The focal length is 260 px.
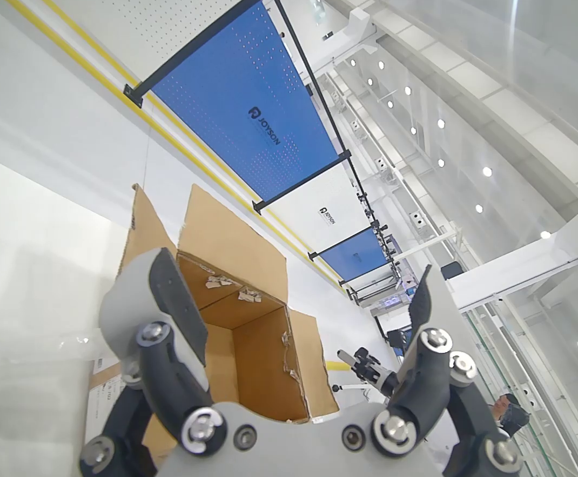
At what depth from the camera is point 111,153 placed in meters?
1.415

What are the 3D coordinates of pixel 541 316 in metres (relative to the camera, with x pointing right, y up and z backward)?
(7.297, -2.230, -6.629)

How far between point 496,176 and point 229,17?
870.1 cm

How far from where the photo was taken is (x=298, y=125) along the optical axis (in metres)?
2.272

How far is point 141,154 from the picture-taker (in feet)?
5.360

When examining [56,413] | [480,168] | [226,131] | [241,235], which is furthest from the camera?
[480,168]

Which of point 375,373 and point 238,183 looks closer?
point 375,373

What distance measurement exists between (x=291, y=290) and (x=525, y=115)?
8050 mm

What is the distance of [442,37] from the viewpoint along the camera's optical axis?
8.308m

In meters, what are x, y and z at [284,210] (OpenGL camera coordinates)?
(-0.041, 0.324, -3.094)

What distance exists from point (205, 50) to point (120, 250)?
179.5 cm

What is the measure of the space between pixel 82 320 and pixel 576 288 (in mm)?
9532

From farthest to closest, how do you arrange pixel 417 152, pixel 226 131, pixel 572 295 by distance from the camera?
pixel 417 152, pixel 572 295, pixel 226 131

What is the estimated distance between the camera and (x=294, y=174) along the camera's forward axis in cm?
268.3

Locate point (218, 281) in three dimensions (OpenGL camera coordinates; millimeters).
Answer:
(-121, -75, -444)

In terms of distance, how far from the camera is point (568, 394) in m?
5.647

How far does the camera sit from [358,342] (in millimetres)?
4354

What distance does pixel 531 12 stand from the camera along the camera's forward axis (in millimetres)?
5396

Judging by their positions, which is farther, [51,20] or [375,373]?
[51,20]

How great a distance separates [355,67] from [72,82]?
11.658m

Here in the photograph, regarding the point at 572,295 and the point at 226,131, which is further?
the point at 572,295

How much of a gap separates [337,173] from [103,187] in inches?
83.90

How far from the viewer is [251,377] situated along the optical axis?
21.75 inches
